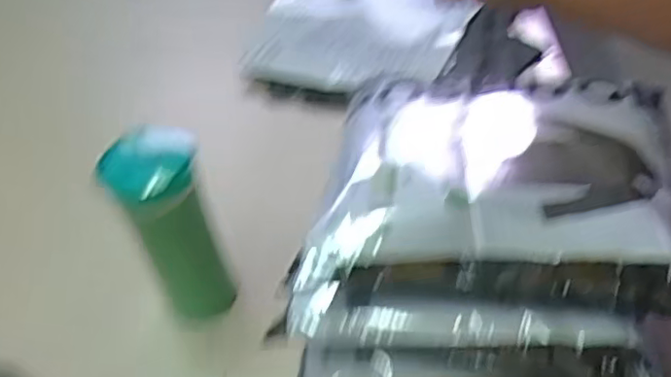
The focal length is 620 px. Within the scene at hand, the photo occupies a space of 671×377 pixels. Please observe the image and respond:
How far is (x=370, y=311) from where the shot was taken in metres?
0.474

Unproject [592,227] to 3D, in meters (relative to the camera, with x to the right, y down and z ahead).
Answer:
(0.165, 0.025, 0.393)

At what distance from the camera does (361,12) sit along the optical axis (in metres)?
0.971

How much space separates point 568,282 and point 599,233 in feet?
0.124

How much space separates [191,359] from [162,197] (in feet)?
0.525

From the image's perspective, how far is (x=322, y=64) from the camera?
40.48 inches

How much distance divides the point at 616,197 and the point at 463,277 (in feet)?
0.392

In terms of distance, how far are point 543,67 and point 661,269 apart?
56.1cm

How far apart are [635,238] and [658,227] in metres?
0.020

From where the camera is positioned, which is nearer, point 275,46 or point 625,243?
point 625,243

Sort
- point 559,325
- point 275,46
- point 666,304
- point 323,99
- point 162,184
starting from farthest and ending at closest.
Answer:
point 275,46
point 323,99
point 162,184
point 559,325
point 666,304

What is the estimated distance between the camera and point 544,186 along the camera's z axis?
420 millimetres

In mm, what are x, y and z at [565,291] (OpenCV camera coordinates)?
(151, 68, 403)

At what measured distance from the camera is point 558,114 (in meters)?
0.488

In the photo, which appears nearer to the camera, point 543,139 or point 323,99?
point 543,139

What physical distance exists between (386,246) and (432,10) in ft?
2.315

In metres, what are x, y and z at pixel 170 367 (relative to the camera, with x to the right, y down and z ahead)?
(-0.147, 0.160, 0.555)

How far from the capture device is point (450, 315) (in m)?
0.462

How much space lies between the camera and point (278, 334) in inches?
19.00

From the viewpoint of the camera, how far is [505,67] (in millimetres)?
877

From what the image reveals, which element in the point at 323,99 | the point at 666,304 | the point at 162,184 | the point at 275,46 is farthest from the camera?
the point at 275,46

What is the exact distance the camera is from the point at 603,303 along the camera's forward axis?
1.325ft
